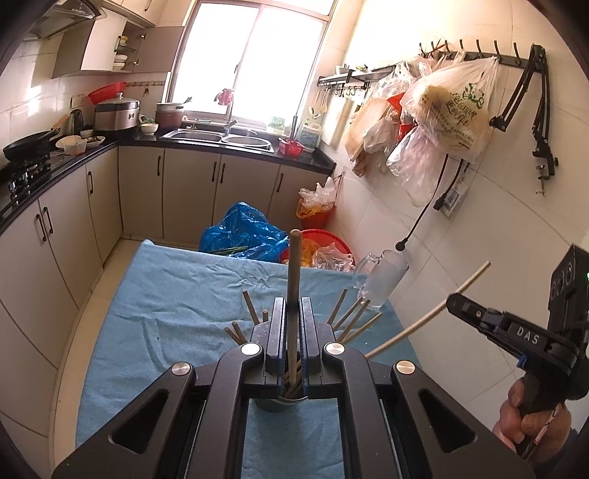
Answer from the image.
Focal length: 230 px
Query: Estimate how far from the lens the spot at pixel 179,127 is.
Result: 55.5 inches
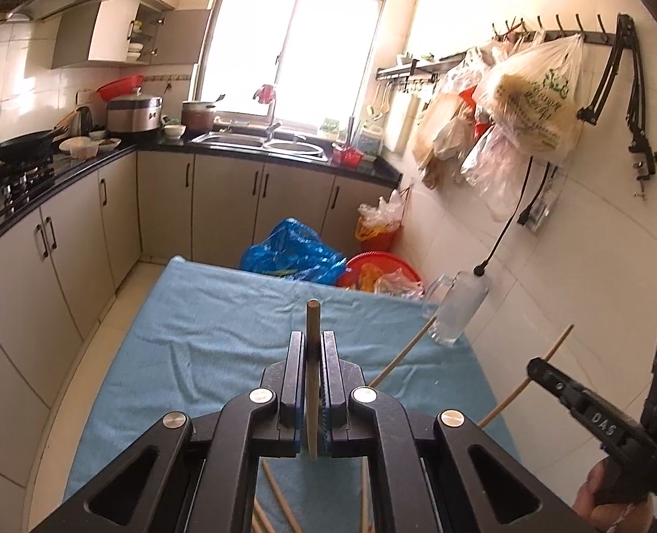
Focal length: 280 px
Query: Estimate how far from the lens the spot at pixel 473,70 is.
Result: 23.0 inches
